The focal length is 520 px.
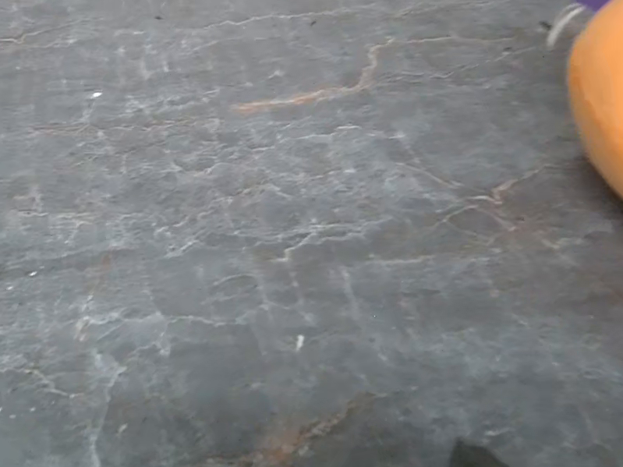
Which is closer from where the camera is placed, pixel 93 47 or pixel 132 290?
pixel 132 290

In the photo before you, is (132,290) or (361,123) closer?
(132,290)

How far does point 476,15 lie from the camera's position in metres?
0.377

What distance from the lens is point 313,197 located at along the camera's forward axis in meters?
0.257

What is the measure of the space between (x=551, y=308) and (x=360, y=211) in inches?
3.22

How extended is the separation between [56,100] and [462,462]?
10.45 inches

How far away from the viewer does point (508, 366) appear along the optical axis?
220mm

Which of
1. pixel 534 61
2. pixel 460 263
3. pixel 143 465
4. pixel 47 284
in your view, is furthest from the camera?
pixel 534 61

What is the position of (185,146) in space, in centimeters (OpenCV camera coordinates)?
(-6.7, -4.2, 26.5)

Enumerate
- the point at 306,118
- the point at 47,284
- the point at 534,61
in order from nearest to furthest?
the point at 47,284 → the point at 306,118 → the point at 534,61

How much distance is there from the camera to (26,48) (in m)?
0.299

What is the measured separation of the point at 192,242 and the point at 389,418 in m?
0.101

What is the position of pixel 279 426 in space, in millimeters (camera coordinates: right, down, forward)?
(-13, 61, 191)

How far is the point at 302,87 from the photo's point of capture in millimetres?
308

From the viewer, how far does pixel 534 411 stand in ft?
0.692

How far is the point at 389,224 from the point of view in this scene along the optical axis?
0.832 ft

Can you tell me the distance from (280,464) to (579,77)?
0.191m

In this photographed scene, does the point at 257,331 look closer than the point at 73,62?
Yes

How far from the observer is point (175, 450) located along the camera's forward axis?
0.179m

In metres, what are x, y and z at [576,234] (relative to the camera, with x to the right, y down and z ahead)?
(0.113, -0.002, 0.265)

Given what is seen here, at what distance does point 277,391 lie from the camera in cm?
19.8

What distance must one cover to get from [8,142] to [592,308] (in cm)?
27.7

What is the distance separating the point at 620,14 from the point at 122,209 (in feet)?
0.736
